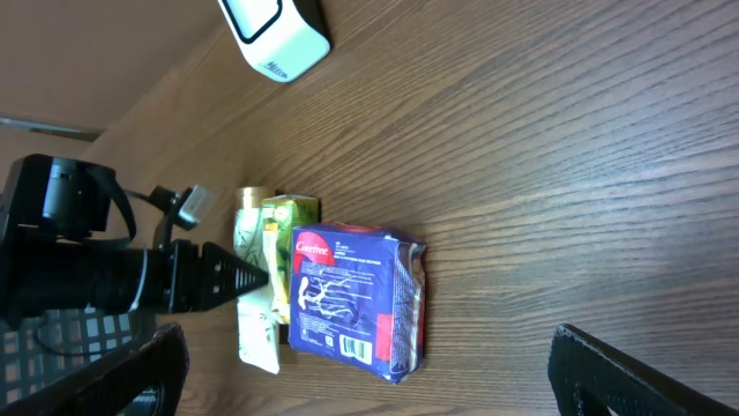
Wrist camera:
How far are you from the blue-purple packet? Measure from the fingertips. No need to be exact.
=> It measures 22 cm.
